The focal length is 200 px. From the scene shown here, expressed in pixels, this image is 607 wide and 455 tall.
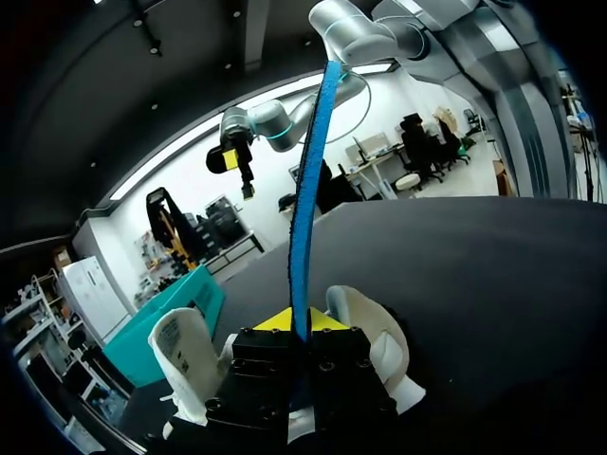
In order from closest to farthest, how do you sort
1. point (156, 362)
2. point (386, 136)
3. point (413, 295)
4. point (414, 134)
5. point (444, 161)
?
point (413, 295), point (156, 362), point (414, 134), point (444, 161), point (386, 136)

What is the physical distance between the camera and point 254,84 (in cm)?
259.6

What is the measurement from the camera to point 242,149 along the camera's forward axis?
446mm

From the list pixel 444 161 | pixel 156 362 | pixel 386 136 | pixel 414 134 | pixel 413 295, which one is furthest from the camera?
pixel 386 136

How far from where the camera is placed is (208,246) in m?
2.560

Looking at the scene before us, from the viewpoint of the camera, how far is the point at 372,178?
3208 millimetres

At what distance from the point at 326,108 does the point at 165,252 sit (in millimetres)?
3528

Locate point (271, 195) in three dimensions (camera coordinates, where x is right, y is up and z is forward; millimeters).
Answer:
(-472, 571, 3059)

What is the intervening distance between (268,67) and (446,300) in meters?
3.851

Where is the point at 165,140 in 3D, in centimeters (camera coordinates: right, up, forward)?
(-207.3, 139.3, 229.0)

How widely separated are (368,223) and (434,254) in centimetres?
30.4

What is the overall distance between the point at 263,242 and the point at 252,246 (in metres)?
0.179

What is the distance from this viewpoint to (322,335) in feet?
0.271

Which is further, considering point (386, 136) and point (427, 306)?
point (386, 136)

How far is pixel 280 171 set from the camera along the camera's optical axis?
3.068 meters

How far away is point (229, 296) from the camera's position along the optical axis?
0.615 m

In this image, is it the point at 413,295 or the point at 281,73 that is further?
the point at 281,73

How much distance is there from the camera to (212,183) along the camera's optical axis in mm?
2859

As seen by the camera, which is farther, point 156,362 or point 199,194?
point 199,194

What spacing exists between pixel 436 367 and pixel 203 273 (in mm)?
650

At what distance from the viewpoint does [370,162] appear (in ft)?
9.555

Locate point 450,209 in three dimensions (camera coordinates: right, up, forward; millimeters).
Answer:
(321, 51, 345)

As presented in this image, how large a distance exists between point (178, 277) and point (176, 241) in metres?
0.668
